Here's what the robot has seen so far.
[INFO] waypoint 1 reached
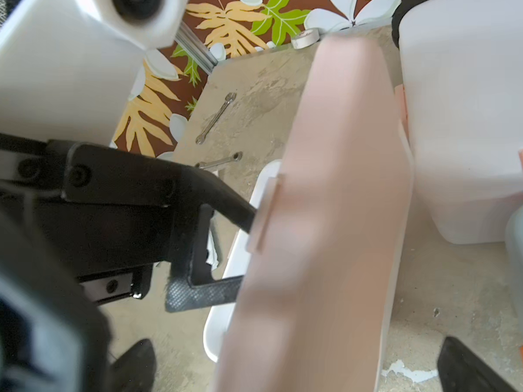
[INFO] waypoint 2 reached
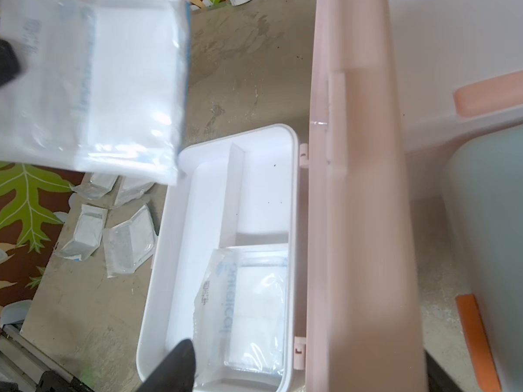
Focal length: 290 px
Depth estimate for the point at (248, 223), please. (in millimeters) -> 294
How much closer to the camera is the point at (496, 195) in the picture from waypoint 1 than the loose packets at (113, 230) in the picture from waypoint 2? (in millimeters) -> 373
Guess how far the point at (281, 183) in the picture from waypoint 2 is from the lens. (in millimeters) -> 288
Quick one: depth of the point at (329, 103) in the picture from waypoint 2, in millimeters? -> 84
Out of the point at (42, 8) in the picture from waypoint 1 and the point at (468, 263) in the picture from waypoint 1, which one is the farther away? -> point at (468, 263) in the picture from waypoint 1
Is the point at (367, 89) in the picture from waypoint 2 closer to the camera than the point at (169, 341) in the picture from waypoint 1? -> Yes.
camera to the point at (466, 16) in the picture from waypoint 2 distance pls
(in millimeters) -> 186
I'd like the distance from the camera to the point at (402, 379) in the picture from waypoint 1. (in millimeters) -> 309
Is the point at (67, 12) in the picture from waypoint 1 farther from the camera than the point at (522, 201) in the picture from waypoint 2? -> No.
